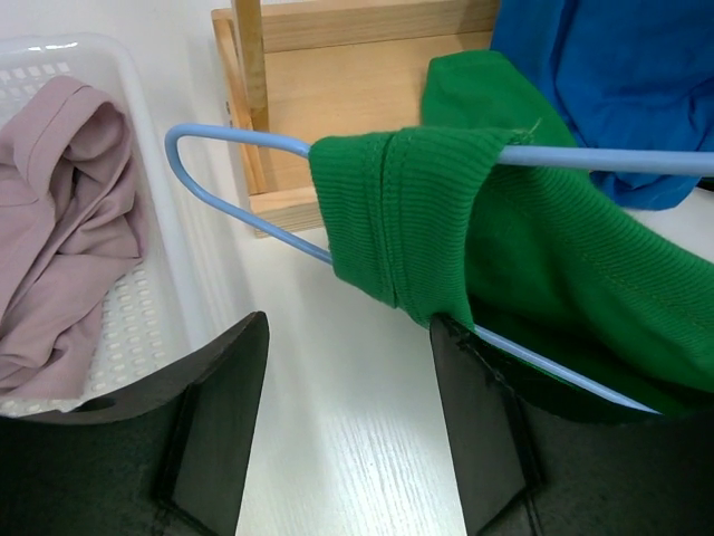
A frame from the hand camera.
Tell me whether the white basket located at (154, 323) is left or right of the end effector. That's left.
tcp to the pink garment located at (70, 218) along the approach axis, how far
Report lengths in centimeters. 16.2 centimeters ahead.
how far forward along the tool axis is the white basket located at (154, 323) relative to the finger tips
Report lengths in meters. 0.118 meters.
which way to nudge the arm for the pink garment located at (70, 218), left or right I'd say left.
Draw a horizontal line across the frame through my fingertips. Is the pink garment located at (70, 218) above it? Yes.
